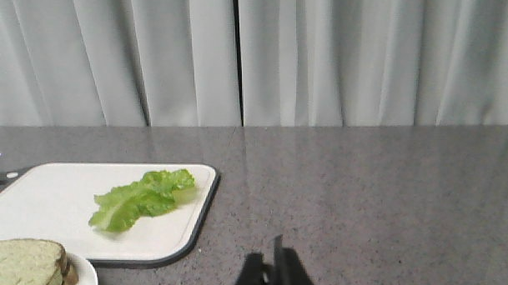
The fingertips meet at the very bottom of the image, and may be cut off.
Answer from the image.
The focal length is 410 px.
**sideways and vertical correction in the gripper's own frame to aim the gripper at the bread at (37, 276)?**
22 centimeters left, then 16 centimeters down

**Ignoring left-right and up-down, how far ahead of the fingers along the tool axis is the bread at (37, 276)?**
23 centimeters

